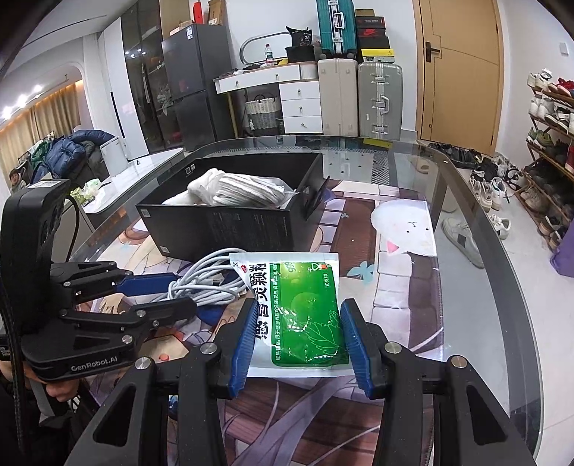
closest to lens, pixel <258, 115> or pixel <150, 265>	Pixel <150, 265>
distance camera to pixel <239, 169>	28 centimetres
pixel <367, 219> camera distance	26 centimetres
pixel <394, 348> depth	7 centimetres
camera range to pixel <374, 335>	8 centimetres
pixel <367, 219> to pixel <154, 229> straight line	24 centimetres
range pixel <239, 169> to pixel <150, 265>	16 centimetres
